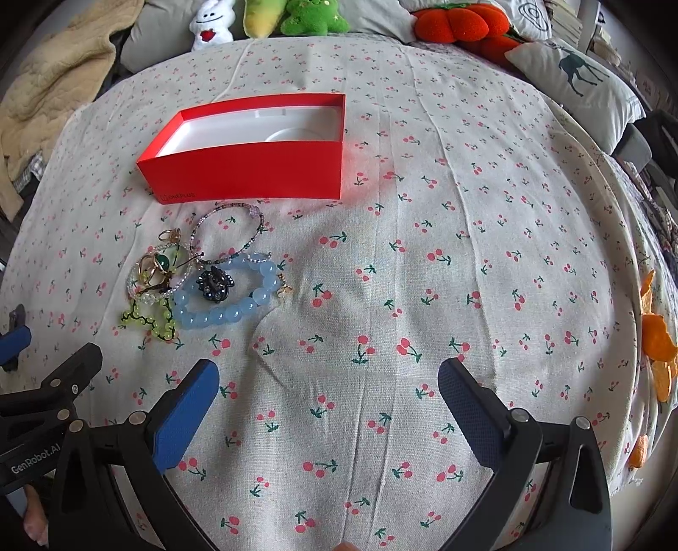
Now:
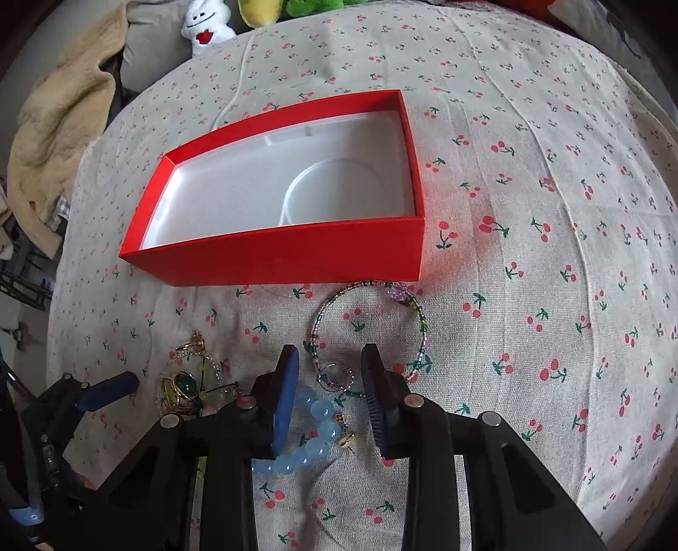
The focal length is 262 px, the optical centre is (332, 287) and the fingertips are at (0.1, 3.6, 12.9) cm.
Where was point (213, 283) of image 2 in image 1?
[197, 198]
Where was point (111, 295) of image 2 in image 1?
[98, 213]
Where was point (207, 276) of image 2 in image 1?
[198, 187]
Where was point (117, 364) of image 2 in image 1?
[91, 267]
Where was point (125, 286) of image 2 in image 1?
[116, 204]
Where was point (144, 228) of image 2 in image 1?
[159, 148]
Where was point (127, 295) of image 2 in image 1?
[117, 210]
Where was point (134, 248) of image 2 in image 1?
[151, 156]
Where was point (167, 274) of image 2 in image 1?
[166, 185]
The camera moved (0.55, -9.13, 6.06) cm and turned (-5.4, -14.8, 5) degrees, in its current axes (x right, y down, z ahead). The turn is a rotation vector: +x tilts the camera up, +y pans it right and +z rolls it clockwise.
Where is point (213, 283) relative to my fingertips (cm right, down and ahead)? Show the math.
In image 1: (197, 198)
Lens distortion: too large to triangulate
Depth by eye ~ 16.2 cm
Right of the camera ~ -7.9 cm
Down from the camera ~ -0.3 cm
From the fingertips = (right, down, depth) - fingertips = (-7.9, -0.3, 16.2) - (0.1, 3.6, 12.9) = (-8.0, -3.9, 3.3) cm
If I closed now, would that point be between the fingertips? no
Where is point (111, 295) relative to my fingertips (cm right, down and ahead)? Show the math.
In image 1: (98, 213)
Lens distortion: too large to triangulate
Depth by eye ~ 19.3 cm
Right of the camera ~ -22.3 cm
Down from the camera ~ 0.8 cm
From the fingertips = (right, down, depth) - fingertips = (-22.3, 0.8, 19.3) - (0.1, 3.6, 12.9) = (-22.4, -2.8, 6.4) cm
If I closed now, would that point be between the fingertips? no
